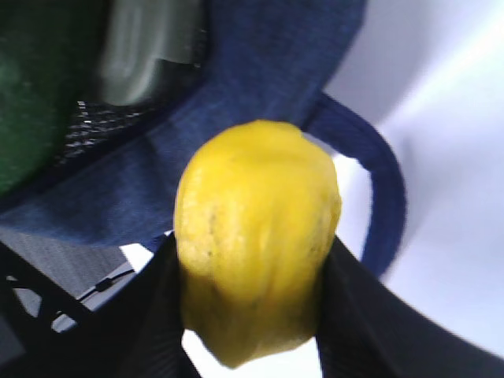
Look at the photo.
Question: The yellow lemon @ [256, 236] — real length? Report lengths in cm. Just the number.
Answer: 6.4

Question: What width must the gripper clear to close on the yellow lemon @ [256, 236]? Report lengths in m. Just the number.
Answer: 0.042

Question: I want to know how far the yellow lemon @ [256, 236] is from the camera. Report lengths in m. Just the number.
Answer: 0.093

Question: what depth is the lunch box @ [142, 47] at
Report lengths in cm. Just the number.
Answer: 15.2

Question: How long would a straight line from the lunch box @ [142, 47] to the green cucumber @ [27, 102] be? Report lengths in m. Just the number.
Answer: 0.046

